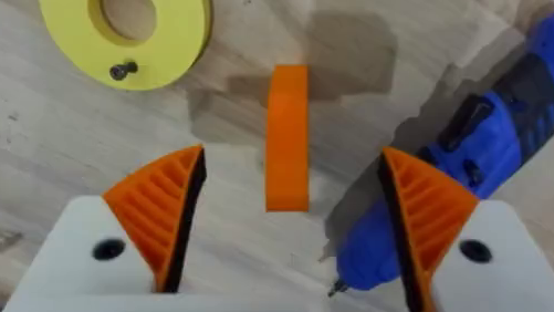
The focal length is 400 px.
Would you say the spot at (399, 279) is behind the spot at (283, 134), depth-wise, from the camera's view? (yes/no) Answer: yes
The spot at (22, 184) nearer to the lens than the spot at (516, 160)? (yes/no) Answer: no
which one is more distant the spot at (147, 39) or the spot at (143, 138) Answer: spot at (143, 138)
Please compute the straight-line distance between the spot at (221, 94) and the spot at (22, 184). Measure in cm. Number only. Answer: 16.9
Is the separation between the spot at (221, 94) and the camera under 50 centimetres? (yes/no) Answer: yes
